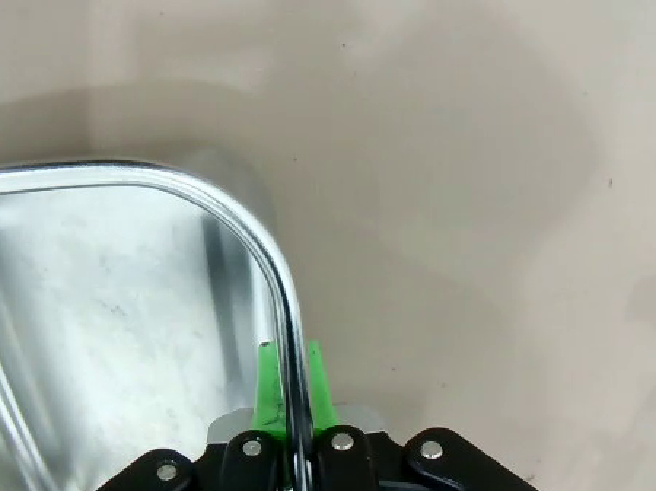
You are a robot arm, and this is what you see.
Q: The spot at pixel (618, 469) is further than the spot at pixel (270, 198) by how much (cm)? Just the number.
A: 5.3
Q: The spot at pixel (585, 408) is further than the spot at pixel (492, 280) by how much (cm)? Just the number.
A: 2.4
Q: How far away from the viewer does the spot at pixel (621, 95) sit (cm)? Just the number.
A: 13.3
